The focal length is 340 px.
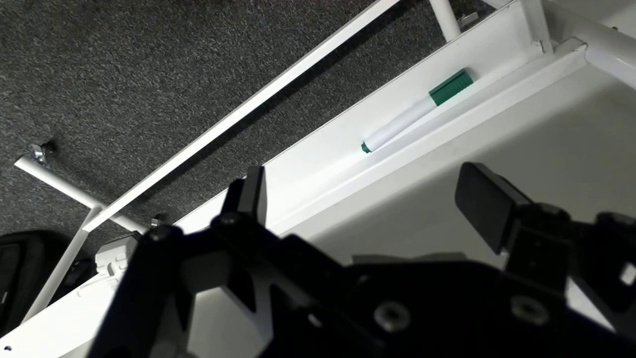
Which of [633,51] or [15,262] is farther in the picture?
[15,262]

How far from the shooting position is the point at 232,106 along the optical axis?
3.606 feet

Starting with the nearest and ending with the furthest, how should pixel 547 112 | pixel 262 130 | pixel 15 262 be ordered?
1. pixel 547 112
2. pixel 262 130
3. pixel 15 262

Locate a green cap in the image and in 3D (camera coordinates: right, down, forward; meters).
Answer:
[451, 87], at (0.147, -0.096, 0.362)

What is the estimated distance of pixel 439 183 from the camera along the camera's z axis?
68.3cm

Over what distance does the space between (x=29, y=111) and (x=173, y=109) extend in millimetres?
445

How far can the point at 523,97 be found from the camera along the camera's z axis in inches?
14.16

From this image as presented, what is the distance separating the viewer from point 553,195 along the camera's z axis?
53.6cm

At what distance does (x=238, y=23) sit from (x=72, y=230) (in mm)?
1136

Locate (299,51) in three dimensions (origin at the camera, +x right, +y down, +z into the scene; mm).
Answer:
(-38, -373, 998)

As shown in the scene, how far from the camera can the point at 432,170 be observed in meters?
0.705

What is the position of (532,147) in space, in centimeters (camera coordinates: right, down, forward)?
(38.7, -5.5, 59.9)

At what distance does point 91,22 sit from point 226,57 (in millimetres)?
361

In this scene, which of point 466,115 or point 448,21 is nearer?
point 466,115

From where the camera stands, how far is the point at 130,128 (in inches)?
44.47

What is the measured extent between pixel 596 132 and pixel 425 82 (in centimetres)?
38.3

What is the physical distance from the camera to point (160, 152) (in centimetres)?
119.6

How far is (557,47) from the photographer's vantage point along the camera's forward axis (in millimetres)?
350
